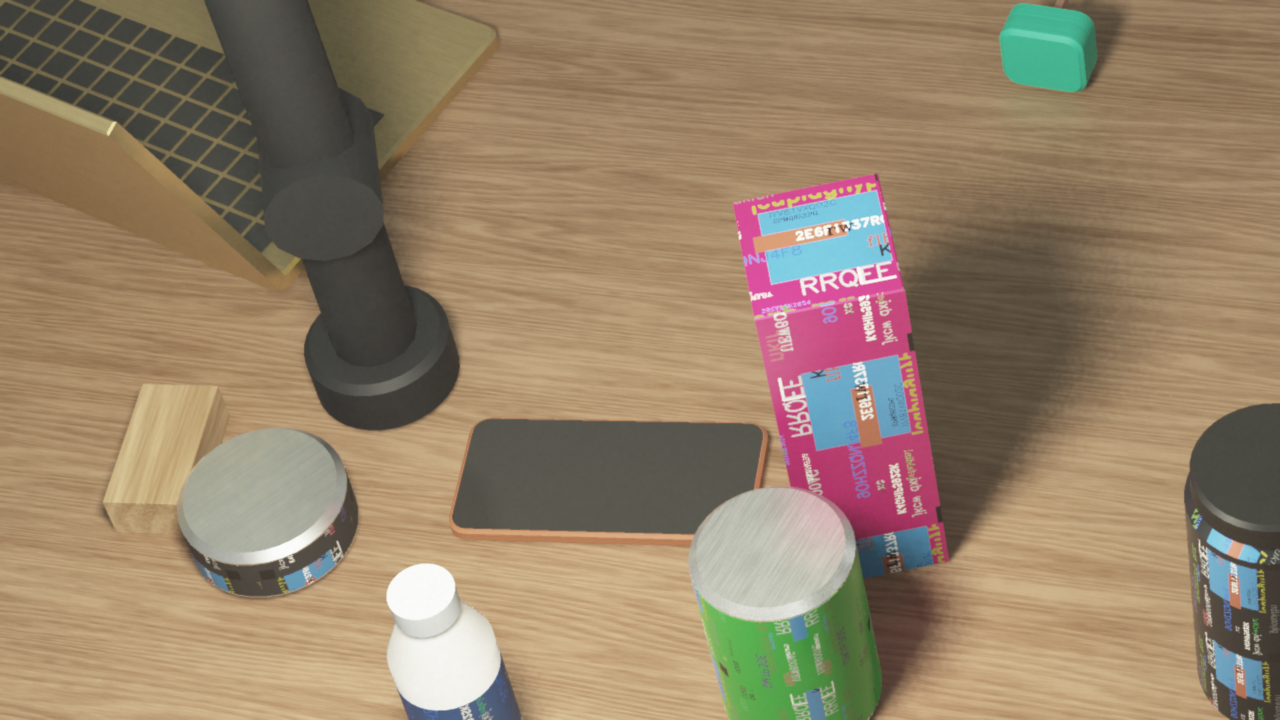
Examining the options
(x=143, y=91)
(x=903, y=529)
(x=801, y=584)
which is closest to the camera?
(x=801, y=584)

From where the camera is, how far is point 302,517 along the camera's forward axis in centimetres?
165.9

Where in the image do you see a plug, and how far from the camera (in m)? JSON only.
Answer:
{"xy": [1048, 47], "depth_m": 1.786}

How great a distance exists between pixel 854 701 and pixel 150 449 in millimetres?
397

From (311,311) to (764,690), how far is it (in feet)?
1.291

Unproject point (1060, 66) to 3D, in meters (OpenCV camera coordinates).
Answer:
(0.219, -0.153, 1.793)

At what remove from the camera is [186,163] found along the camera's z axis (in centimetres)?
186.7

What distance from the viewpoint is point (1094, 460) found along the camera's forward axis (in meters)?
1.646

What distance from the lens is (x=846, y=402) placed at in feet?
5.010

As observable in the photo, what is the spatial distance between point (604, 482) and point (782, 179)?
0.219 meters

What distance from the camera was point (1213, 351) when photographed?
1678 mm

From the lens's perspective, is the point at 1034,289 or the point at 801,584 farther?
the point at 1034,289

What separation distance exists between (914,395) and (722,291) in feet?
0.813

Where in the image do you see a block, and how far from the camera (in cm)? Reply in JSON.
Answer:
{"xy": [162, 454], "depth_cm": 171.5}

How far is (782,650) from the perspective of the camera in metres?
1.500

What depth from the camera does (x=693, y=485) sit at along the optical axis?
1.667 metres

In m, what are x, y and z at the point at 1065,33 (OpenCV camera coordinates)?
(0.220, -0.169, 1.780)

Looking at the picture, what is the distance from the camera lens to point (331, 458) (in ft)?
5.515

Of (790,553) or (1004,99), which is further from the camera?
(1004,99)
